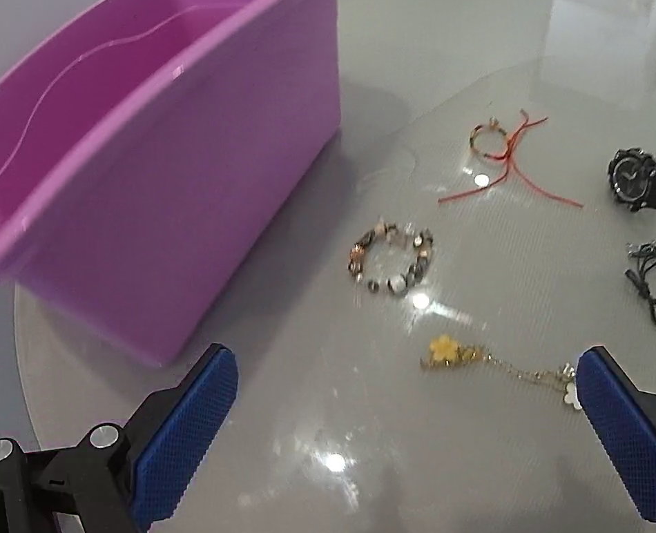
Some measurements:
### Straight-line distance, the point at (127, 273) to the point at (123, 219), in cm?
approx 3.5 centimetres

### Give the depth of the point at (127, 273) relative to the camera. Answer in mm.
It's 223 millimetres away.

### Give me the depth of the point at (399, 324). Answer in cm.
Around 29.4 centimetres.

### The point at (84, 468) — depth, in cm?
About 6.4 centimetres.

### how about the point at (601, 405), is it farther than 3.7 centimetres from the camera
yes

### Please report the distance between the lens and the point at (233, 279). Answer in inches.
I'd say 13.4 inches.

